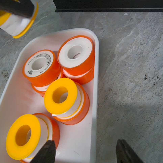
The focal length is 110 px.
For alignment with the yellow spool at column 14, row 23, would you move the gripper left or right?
The yellow spool at column 14, row 23 is positioned to the gripper's left.
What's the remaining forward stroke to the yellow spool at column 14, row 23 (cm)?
For the fingertips to be even with the yellow spool at column 14, row 23, the arm must advance 10.0 centimeters.
